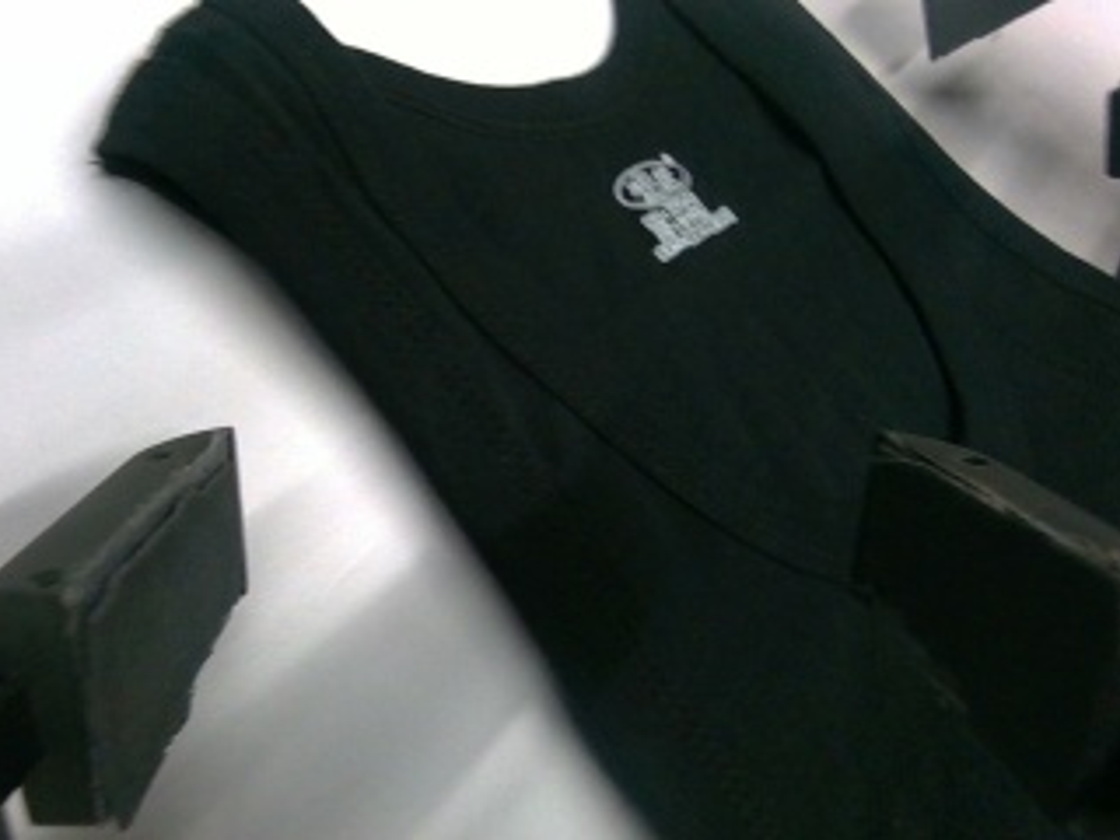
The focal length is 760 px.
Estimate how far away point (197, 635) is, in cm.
8.2
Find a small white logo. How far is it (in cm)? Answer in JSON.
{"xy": [677, 208], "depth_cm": 17.4}
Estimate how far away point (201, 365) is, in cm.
12.0
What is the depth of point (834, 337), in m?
0.18
